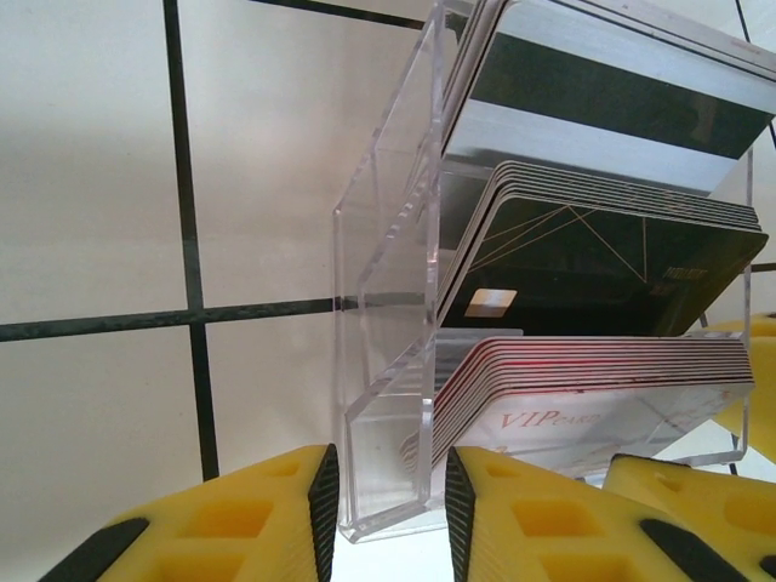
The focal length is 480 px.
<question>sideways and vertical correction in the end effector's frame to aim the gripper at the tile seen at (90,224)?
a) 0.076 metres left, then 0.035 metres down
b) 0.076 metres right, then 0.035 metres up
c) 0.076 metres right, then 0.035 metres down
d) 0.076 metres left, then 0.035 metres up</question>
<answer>d)</answer>
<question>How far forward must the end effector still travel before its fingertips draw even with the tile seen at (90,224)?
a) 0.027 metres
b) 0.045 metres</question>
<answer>b)</answer>
